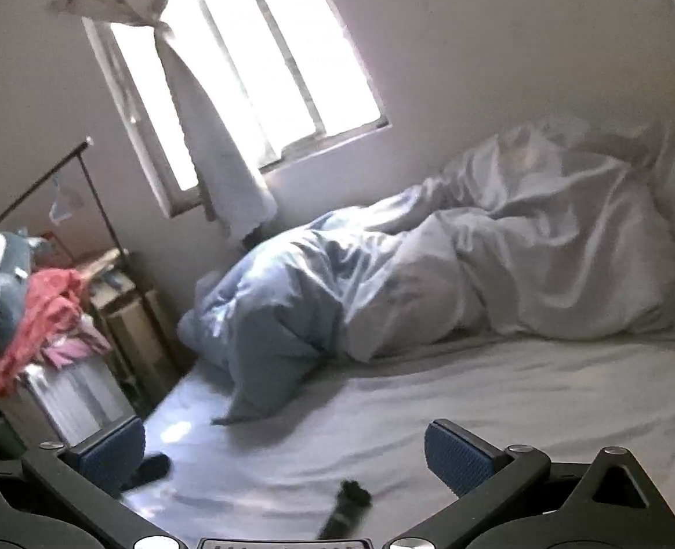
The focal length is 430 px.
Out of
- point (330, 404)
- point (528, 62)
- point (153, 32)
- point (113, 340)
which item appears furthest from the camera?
point (113, 340)

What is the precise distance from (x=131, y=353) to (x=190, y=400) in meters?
0.497

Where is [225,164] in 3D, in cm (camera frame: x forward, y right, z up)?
(132.1, -34.6, 35.3)

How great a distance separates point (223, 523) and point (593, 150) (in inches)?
41.51

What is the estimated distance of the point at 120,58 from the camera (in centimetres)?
140.3

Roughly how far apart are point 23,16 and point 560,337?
7.735 ft

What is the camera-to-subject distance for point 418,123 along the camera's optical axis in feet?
4.029

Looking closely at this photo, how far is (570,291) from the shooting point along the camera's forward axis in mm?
745

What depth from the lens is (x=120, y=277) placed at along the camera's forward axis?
150.2 cm

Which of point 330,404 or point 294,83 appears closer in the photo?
point 330,404

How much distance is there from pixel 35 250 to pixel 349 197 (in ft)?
3.646

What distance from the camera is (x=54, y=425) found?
105.3cm

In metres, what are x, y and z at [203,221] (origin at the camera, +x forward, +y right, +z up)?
(1.508, -0.476, 0.196)

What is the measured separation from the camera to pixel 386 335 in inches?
35.53

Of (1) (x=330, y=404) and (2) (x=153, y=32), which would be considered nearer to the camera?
(1) (x=330, y=404)

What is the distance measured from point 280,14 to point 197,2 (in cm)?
31.3

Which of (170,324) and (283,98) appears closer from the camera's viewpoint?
(283,98)

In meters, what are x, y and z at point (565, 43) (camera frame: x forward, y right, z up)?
(1.011, 0.672, 0.678)

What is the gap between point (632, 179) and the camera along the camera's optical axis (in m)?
0.748

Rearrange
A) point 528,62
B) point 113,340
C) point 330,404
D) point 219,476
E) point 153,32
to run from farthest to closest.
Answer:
point 113,340 → point 153,32 → point 528,62 → point 330,404 → point 219,476

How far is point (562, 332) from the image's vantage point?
0.748m

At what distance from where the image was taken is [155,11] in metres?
1.229

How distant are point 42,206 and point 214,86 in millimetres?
878
